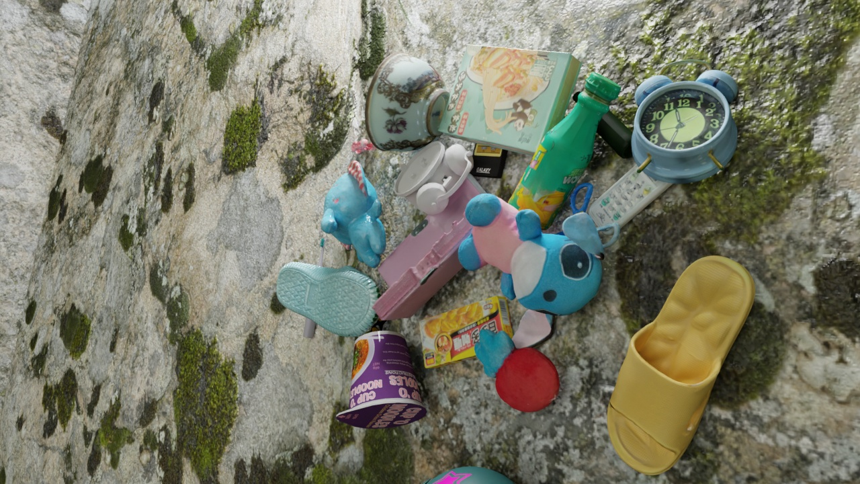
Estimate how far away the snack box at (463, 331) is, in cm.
91.2
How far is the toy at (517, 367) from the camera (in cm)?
82.0
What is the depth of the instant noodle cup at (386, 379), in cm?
95.0
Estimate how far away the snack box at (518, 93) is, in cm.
90.9
